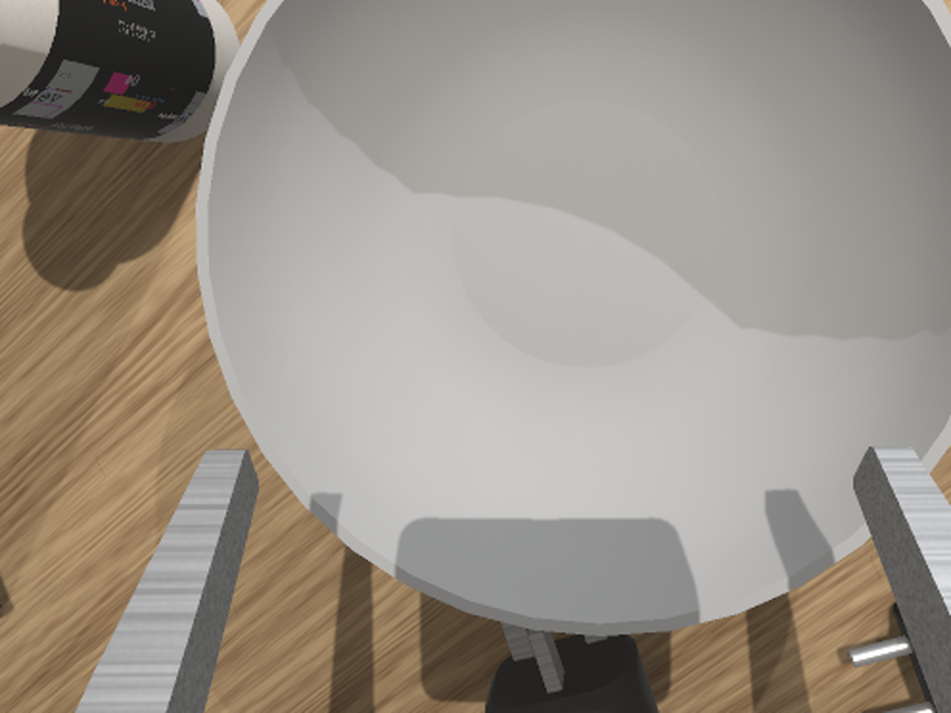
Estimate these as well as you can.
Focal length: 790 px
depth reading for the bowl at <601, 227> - 0.218 metres
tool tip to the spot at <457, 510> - 0.090 metres
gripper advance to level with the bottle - 0.075 metres
